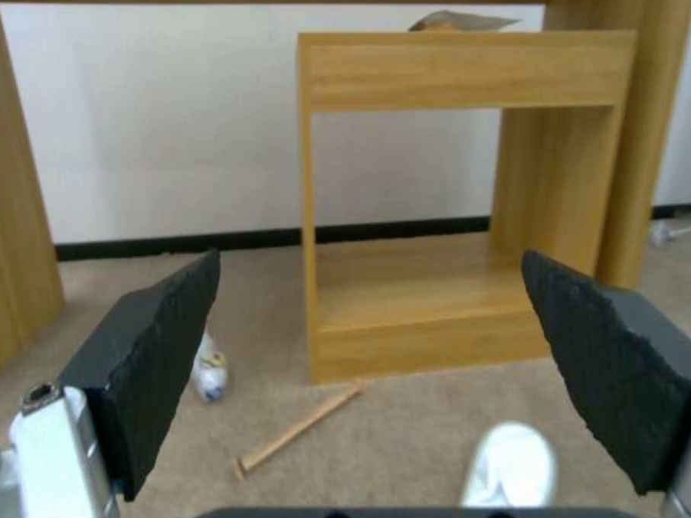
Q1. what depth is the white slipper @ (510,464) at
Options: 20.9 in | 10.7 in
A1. 20.9 in

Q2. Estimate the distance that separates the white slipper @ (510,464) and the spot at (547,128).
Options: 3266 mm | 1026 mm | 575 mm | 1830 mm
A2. 575 mm

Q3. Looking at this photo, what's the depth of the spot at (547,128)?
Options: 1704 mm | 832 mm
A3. 832 mm

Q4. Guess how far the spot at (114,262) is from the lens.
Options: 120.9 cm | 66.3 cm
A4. 120.9 cm

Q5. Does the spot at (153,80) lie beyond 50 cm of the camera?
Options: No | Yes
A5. Yes

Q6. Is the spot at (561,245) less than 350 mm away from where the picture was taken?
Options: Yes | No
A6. No

